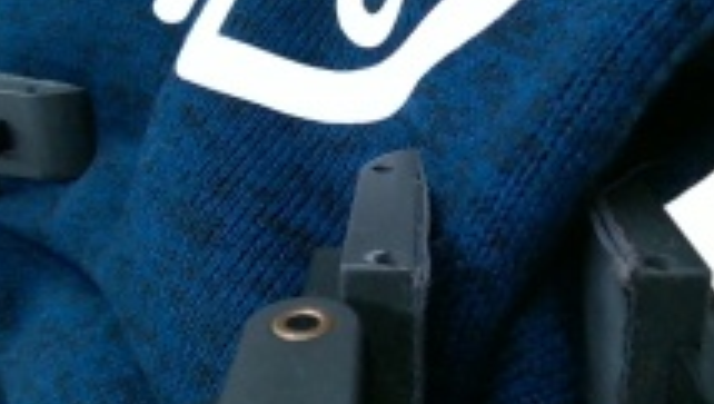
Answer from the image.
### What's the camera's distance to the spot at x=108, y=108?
I'd say 182 mm.

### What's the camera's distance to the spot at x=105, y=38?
I'd say 177 mm.

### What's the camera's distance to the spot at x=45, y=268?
I'd say 178 mm.

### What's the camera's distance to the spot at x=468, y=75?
I'd say 93 mm.

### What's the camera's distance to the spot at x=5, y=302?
I'd say 168 mm.

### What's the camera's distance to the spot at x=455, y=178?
I'd say 87 mm.

